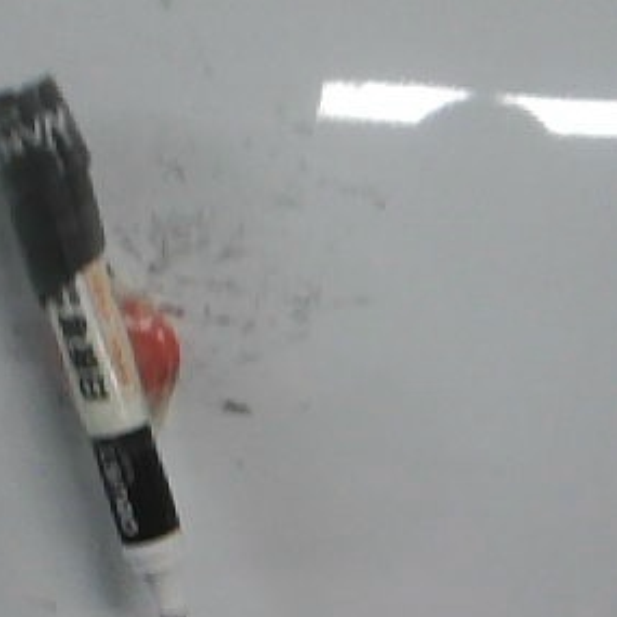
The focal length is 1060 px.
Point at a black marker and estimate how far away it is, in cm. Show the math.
Position in the image: (27, 124)
Edges: (17, 91), (178, 569)
Span in the image = √((178 − 17)² + (569 − 91)²) = 504 px
Physical span ≈ 11.3 cm
Distance from the camera = focal length × physical span ÷ span in the image = 1060 × 11.3 ÷ 504 = 23.8 cm
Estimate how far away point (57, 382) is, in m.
0.265
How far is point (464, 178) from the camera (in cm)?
25.8
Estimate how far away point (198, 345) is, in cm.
26.5
